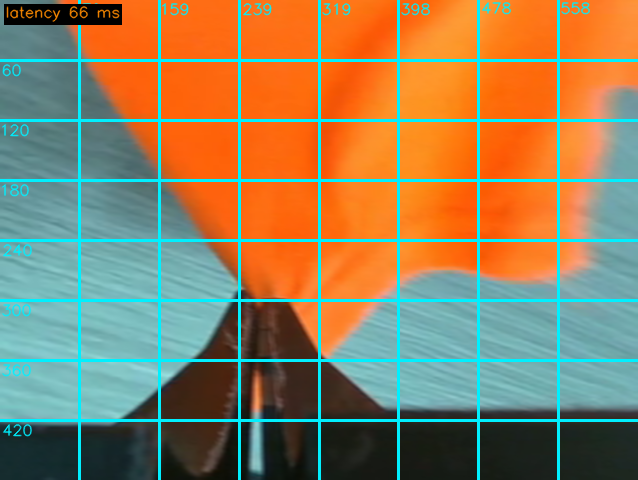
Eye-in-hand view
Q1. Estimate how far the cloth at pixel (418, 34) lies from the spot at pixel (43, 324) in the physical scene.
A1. 13.0 centimetres

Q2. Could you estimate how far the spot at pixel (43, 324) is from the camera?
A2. 18.6 centimetres

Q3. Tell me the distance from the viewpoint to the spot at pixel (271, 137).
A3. 18.9 centimetres

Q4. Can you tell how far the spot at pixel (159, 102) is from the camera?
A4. 17.2 centimetres

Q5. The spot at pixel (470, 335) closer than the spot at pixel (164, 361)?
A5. nope

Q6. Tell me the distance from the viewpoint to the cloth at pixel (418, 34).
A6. 19.3 centimetres

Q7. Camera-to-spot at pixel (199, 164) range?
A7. 18.4 centimetres

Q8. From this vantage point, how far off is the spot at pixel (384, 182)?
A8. 20.8 centimetres

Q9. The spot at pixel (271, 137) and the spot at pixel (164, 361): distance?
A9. 7.5 centimetres

